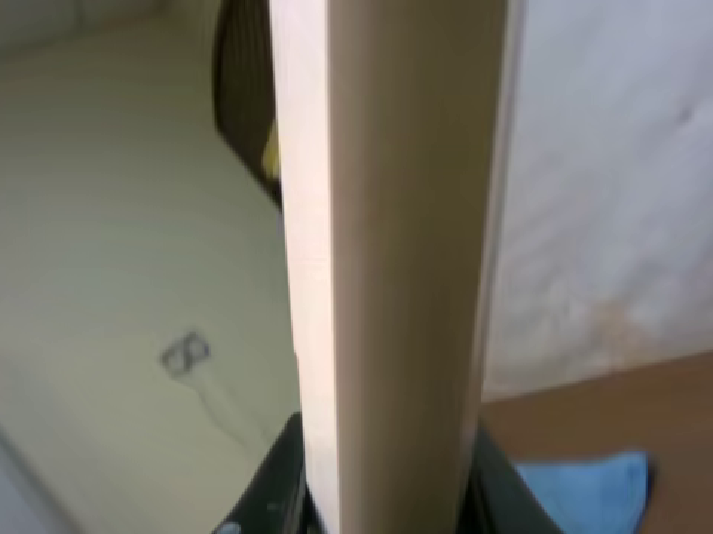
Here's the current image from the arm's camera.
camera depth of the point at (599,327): 0.67 meters
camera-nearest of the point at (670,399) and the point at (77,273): The point at (670,399)
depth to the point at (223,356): 1.46 meters
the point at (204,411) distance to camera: 1.41 meters
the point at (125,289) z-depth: 1.39 meters
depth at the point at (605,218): 0.58 meters
